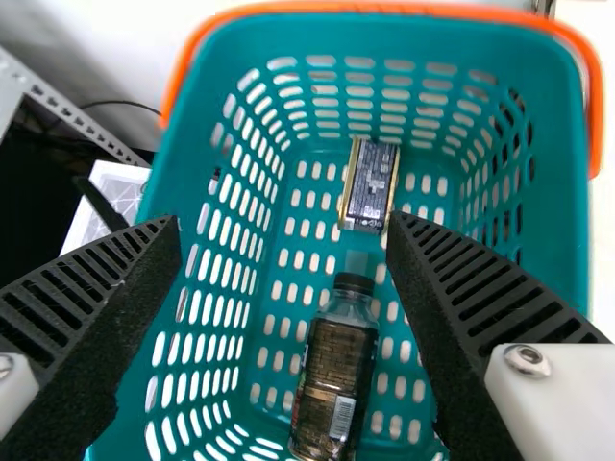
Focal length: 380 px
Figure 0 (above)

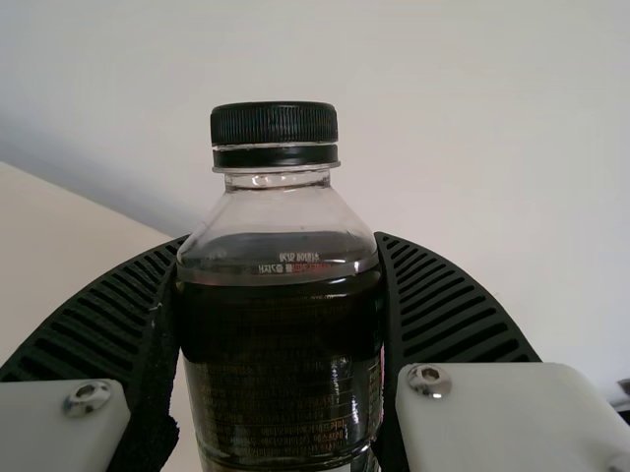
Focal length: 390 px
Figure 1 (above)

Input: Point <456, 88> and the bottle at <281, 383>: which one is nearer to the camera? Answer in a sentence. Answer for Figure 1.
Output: The bottle at <281, 383> is nearer the lens.
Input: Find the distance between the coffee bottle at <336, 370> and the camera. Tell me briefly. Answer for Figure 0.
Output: Roughly 0.327 m from the viewpoint.
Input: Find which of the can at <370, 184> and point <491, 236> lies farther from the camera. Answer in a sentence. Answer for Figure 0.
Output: I'd go with the can at <370, 184>.
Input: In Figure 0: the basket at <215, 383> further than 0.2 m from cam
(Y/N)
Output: Y
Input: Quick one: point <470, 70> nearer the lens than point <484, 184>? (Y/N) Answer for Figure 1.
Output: Y
